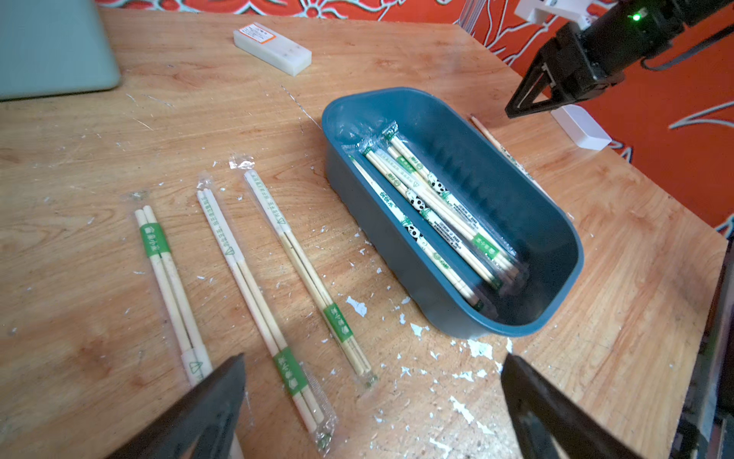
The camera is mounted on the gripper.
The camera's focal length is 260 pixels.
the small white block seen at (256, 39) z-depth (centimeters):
35.7
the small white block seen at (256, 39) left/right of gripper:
left
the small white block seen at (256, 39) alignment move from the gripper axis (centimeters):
left by 15.9 and up by 14.0
